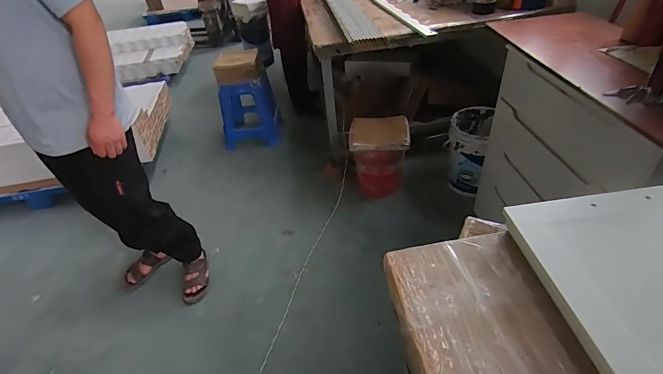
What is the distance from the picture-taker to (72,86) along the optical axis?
41.85 inches

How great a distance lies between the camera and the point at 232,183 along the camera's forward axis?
2.153m

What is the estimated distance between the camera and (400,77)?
209.1 centimetres

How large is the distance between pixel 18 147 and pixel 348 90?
1.941 m

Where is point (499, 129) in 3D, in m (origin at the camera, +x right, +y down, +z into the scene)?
(0.667, -0.227, 1.458)

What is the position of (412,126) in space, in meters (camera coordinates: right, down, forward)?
(0.439, -0.328, 1.974)

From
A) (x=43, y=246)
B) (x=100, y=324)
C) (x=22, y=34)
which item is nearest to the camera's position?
(x=22, y=34)

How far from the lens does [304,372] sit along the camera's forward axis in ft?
4.141

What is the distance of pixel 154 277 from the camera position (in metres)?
1.637

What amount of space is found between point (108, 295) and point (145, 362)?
0.399m

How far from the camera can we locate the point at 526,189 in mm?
1361

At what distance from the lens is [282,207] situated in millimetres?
1941

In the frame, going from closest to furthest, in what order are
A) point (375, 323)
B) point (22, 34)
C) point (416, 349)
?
point (416, 349) → point (22, 34) → point (375, 323)

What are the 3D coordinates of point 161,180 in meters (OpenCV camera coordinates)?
(-1.019, -0.037, 2.200)

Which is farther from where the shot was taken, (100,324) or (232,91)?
(232,91)

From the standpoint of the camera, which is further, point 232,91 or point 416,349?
point 232,91

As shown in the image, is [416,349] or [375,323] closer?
[416,349]

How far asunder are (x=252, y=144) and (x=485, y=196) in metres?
1.474

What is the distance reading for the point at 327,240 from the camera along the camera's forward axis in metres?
1.754

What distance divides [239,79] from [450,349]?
1.979 metres

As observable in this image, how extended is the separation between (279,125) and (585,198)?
6.809 feet

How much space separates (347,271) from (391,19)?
4.014 feet

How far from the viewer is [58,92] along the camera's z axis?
105.9 centimetres
